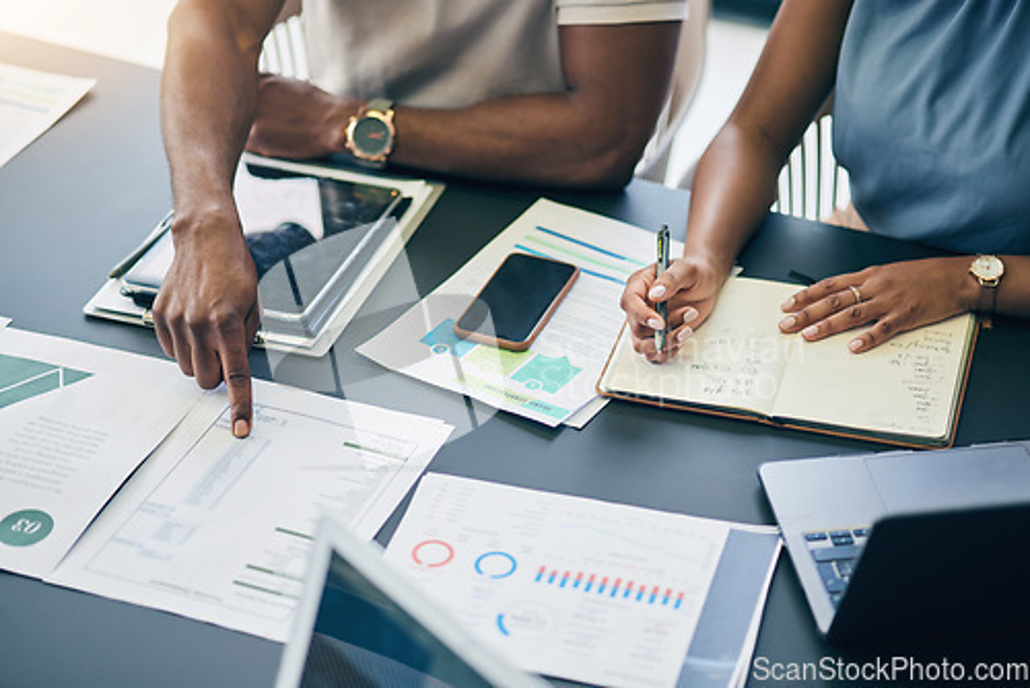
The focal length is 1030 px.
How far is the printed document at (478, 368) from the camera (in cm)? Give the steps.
Edges: (377, 333), (604, 406)
Actual size parallel to the image plane ≈ 27.7 cm
Size in the image = √((604 − 377)² + (406 − 333)²) = 238 px
Depth = focal length × actual size / size in the image = 1030 × 27.7 / 238 = 119.9 cm
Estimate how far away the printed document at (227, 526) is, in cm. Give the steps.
Edges: (49, 581), (451, 429)
Actual size parallel to the image plane ≈ 41.6 cm
Size in the image = √((451 − 49)² + (581 − 429)²) = 430 px
Depth = focal length × actual size / size in the image = 1030 × 41.6 / 430 = 99.6 cm
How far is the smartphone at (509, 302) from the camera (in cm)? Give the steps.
Edges: (454, 332), (579, 270)
Actual size parallel to the image plane ≈ 16.6 cm
Size in the image = √((579 − 454)² + (332 − 270)²) = 140 px
Depth = focal length × actual size / size in the image = 1030 × 16.6 / 140 = 122.1 cm
